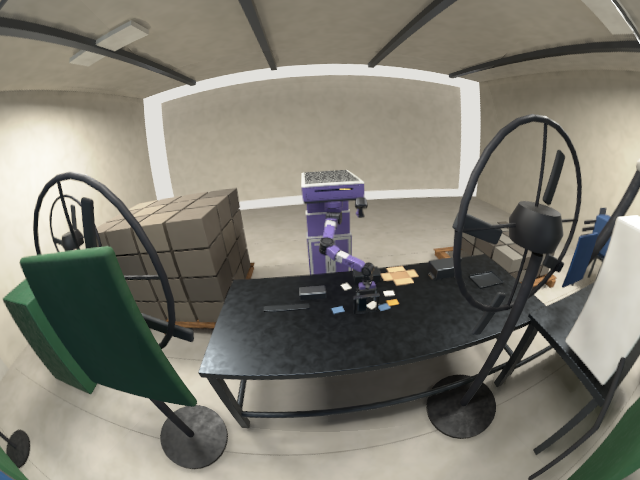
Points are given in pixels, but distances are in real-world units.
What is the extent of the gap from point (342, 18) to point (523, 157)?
5944 mm

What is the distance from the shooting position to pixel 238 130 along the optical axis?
751.9 cm

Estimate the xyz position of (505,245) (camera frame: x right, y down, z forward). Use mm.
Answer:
(2768, 82, 2917)

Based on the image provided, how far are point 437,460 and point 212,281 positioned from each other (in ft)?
8.576

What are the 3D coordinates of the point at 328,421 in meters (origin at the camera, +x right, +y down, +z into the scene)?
(0.069, 1.472, 1.602)

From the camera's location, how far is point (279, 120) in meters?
7.514

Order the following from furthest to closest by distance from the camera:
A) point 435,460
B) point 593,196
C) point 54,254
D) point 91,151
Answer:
point 91,151, point 593,196, point 435,460, point 54,254

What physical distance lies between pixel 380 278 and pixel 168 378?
1.654 m

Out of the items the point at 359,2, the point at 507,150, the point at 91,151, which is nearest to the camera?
the point at 359,2

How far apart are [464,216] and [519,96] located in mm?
7373

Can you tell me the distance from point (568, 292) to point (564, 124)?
4.109m

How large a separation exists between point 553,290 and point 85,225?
5183 mm

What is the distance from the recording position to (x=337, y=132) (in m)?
7.822

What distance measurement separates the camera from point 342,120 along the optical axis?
766.0 centimetres

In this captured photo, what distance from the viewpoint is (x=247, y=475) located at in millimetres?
1133

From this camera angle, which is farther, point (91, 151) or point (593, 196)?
point (91, 151)

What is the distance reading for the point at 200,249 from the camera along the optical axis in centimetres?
219.7

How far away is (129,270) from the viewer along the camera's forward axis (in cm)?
221.9

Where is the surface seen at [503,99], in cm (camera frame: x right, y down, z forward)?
(562.2, -430.5, 510.8)

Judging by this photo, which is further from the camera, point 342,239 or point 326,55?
point 326,55

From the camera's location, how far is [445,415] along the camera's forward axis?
1.450 metres

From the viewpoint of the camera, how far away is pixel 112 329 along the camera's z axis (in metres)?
0.720

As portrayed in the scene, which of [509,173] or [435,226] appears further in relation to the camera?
[509,173]
